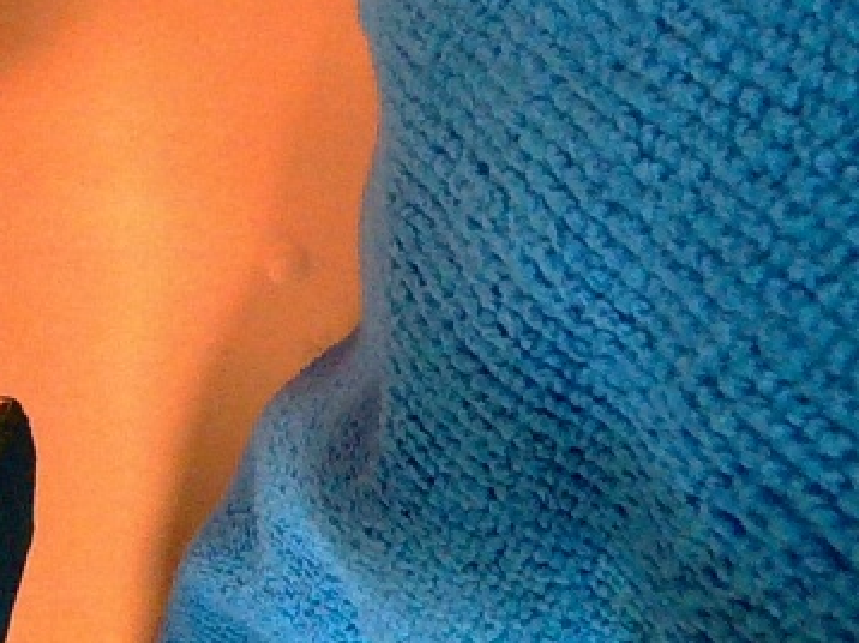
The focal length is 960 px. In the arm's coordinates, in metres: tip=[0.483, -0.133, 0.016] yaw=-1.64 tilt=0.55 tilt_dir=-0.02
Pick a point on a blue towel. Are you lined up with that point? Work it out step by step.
Blue towel: at (694, 469)
Going straight down, the gripper lands at: (415, 431)
Offset right in the picture: about 0.017 m
Offset up in the picture: about 0.005 m, after correcting for the viewing angle (in raw pixels, the point is below the landing spot)
Picture right, in the arm's axes = (cos(yaw), sin(yaw)) = (cos(-1.64), sin(-1.64)) = (-0.069, -0.998)
Picture up, in the arm's axes = (-sin(yaw), cos(yaw)) = (0.998, -0.069)
Move = offset right * picture right + offset up * picture up = 0.017 * (-0.069, -0.998) + 0.005 * (0.998, -0.069) = (0.004, -0.017) m
Target = tip + move = (0.483, -0.133) + (0.004, -0.017) = (0.487, -0.150) m
Length of the move = sqrt(0.004^2 + (-0.017)^2) = 0.017 m
Lined up (within 0.02 m)? 0.017 < 0.02, so yes
